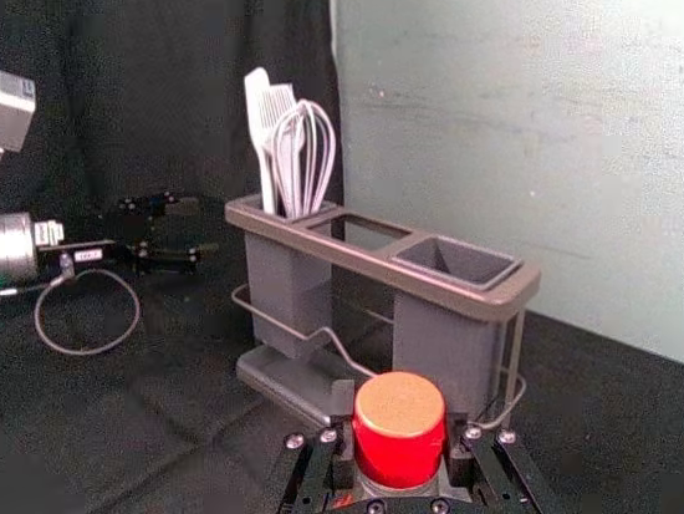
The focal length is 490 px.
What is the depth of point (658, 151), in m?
0.68
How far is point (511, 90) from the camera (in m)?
0.79
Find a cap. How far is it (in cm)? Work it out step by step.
Location: (397, 427)
Edges: (353, 429), (445, 429)
Size in the image = 445 - 353 = 92 px
Real size: about 2.6 cm
Distance = focal length * real size / size in the image = 490 * 2.6 / 92 = 13.8 cm
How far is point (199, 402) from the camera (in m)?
0.41
